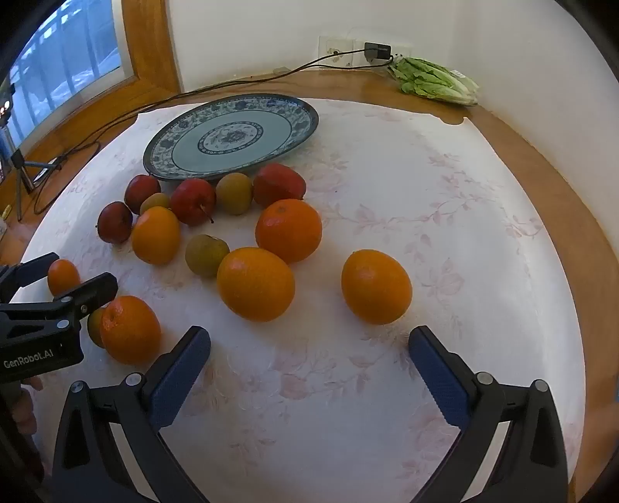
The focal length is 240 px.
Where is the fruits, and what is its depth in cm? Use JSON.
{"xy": [255, 284], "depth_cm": 9.9}
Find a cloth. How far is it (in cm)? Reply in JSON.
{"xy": [387, 194], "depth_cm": 16.9}
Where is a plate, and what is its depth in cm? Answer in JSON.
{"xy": [232, 134], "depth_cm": 21.3}
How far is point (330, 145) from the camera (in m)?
0.206
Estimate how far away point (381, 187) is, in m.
0.173
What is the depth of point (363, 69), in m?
0.465
